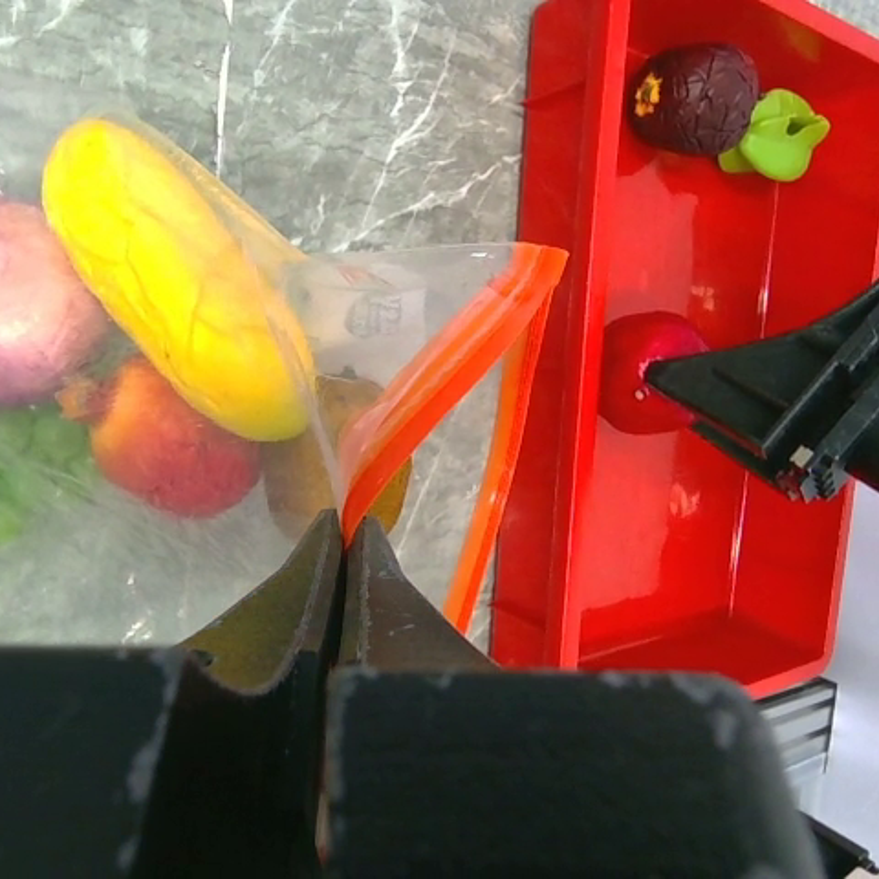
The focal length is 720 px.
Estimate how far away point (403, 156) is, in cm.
37.3
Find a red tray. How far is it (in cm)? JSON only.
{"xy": [647, 557], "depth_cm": 52.0}
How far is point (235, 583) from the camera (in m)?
0.355
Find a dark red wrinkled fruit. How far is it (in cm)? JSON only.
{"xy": [696, 92], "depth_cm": 40.4}
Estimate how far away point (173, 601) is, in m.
0.339
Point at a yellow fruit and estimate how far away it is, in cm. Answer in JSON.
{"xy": [158, 257], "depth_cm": 22.6}
